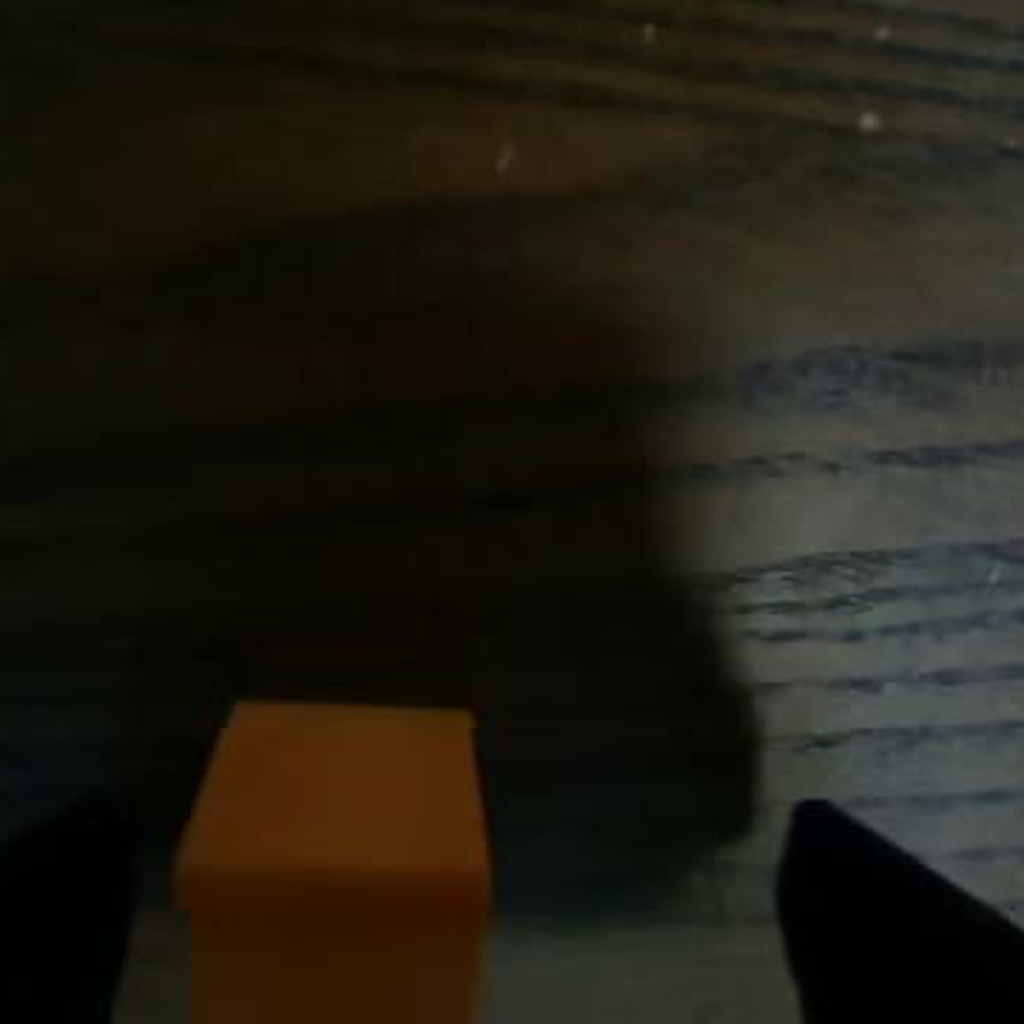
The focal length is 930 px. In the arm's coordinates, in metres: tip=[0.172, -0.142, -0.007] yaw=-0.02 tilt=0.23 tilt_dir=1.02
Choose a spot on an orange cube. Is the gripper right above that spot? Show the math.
Orange cube: at (334, 851)
Where the gripper would land: (445, 855)
Offset right in the picture ≈ -0.009 m
Offset up in the picture ≈ 0.015 m
Picture right, in the arm's axes = (cos(yaw), sin(yaw)) = (cos(-0.02), sin(-0.02)) = (1.000, -0.020)
Picture up, in the arm's axes = (-sin(yaw), cos(yaw)) = (0.020, 1.000)
Move = offset right × picture right + offset up × picture up = -0.009 × (1.000, -0.020) + 0.015 × (0.020, 1.000) = (-0.009, 0.015) m
New position = tip + move = (0.172, -0.142) + (-0.009, 0.015) = (0.163, -0.127) m
Length of the move = √((-0.009)² + 0.015²) = 0.017 m
Lined up (within 0.02 m)? 0.017 < 0.02, so yes
